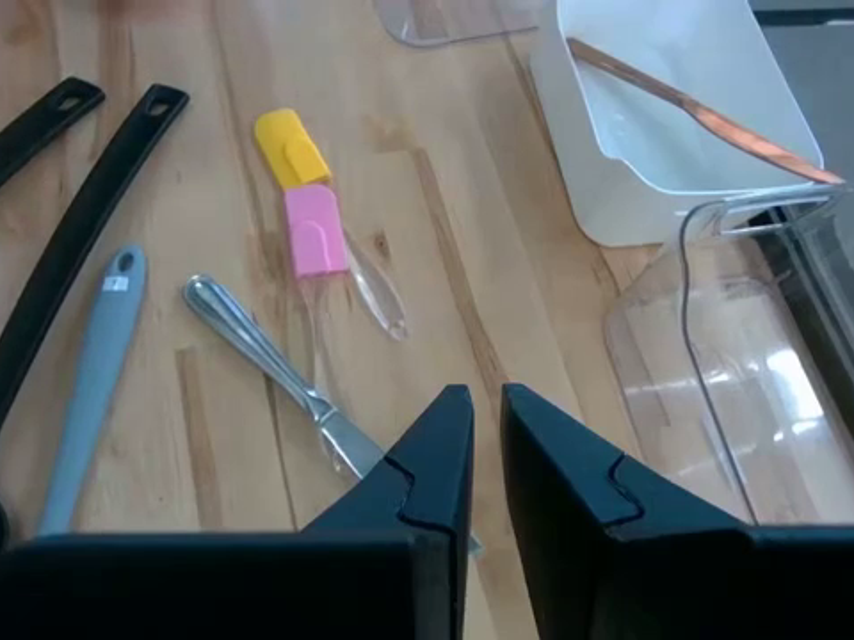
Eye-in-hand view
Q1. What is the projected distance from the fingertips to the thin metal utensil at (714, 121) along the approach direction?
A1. ~0.307 m

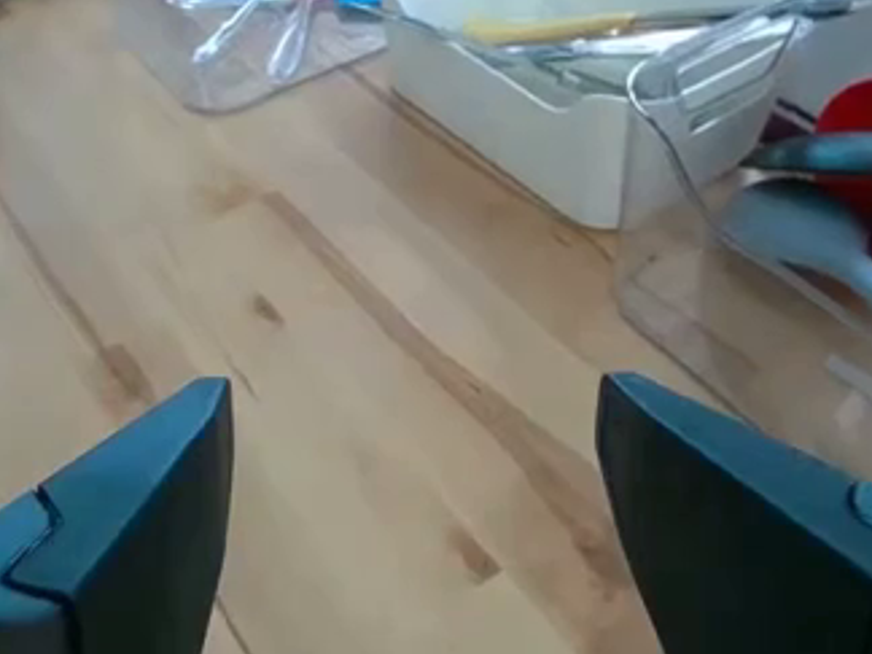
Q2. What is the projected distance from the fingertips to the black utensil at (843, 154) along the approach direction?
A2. ~0.245 m

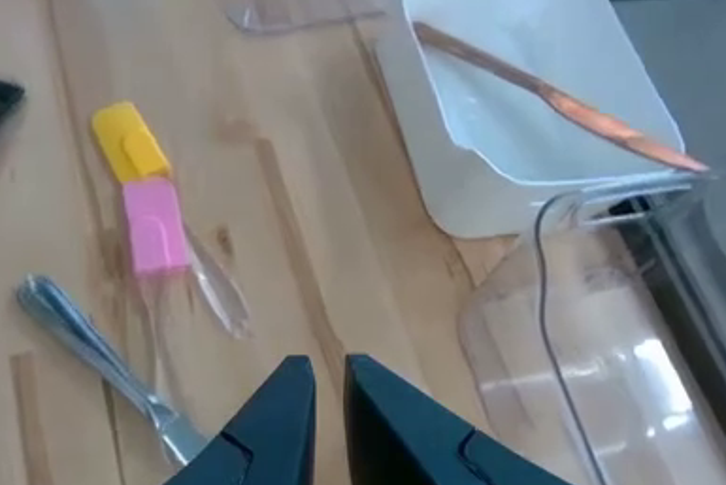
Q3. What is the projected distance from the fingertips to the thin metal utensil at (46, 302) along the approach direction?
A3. ~0.207 m

